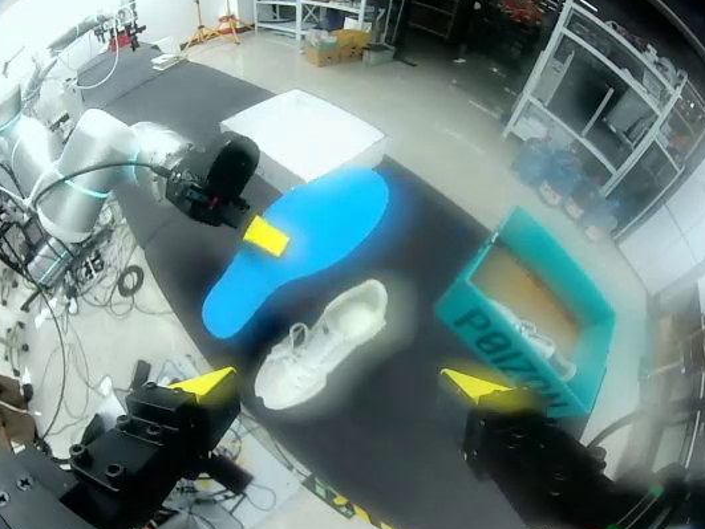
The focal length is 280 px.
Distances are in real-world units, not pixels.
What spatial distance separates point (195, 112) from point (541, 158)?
7.649 feet

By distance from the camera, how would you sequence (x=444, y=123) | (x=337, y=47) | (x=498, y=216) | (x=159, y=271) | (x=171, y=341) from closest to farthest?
(x=159, y=271) → (x=171, y=341) → (x=498, y=216) → (x=444, y=123) → (x=337, y=47)

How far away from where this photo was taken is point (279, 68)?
2629mm

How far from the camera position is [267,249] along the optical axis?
10.08 inches

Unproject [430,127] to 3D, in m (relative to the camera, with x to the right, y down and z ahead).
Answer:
(0.711, -1.230, 2.245)

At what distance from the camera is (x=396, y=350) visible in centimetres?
53.0

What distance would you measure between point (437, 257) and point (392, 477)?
19.28 inches

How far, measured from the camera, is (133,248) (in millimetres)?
1368

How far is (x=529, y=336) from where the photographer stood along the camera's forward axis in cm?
47.1

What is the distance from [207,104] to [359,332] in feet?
3.39

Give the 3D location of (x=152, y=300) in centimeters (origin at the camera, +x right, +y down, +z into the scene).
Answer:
(-108.5, 18.8, 123.3)

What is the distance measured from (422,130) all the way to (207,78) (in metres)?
1.80

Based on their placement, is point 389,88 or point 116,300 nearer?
point 116,300

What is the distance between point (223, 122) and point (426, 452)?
3.105ft

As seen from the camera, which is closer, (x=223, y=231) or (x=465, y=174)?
(x=223, y=231)

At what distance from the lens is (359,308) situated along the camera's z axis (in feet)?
1.65

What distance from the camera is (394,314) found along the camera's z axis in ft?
1.85

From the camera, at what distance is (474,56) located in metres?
3.49

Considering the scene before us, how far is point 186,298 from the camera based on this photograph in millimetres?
524

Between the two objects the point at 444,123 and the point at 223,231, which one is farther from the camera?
the point at 444,123

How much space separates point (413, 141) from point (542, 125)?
138.6 cm

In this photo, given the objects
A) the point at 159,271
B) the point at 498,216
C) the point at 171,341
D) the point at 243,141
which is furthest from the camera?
the point at 498,216

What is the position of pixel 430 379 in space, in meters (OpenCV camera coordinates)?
(0.157, 0.228, 0.508)
